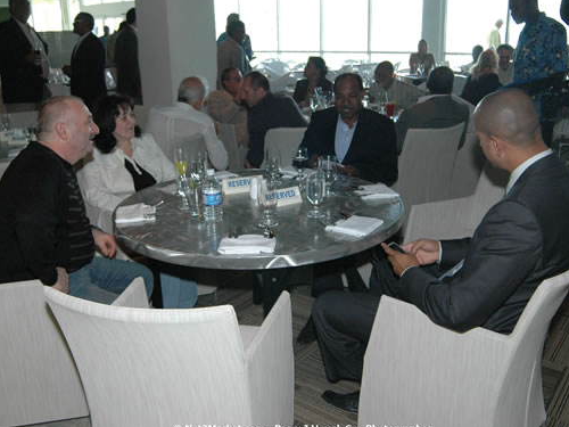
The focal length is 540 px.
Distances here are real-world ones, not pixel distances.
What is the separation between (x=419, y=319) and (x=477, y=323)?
18 cm

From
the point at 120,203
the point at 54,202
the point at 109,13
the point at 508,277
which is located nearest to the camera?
the point at 508,277

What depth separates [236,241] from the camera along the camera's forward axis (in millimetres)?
2093

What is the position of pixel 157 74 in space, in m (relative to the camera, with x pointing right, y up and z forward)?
(-1.46, 1.60, 6.15)

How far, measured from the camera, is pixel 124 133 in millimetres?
3187

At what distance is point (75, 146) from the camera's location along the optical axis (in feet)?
7.63

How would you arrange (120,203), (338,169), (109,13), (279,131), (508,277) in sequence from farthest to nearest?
(109,13) → (279,131) → (338,169) → (120,203) → (508,277)

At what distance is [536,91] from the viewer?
13.9ft

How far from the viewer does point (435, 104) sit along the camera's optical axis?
425 centimetres

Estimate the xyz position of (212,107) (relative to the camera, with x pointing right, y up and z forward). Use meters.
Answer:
(-0.70, 1.03, 5.21)

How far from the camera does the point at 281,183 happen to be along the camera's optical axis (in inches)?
119

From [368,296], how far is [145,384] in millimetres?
1029

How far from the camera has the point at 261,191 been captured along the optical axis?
98.3 inches

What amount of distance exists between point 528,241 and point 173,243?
1.31m

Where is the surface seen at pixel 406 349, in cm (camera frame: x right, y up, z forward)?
(41, -45, 180)

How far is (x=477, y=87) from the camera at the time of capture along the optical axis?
6.01m

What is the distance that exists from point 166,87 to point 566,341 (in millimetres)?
4777

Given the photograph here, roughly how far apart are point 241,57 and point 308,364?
5667mm

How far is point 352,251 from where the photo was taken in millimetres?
2113

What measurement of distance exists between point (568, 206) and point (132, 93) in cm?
608

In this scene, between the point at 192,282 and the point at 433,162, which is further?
the point at 433,162

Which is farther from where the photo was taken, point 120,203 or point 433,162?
point 433,162

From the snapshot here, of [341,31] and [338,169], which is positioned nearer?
[338,169]
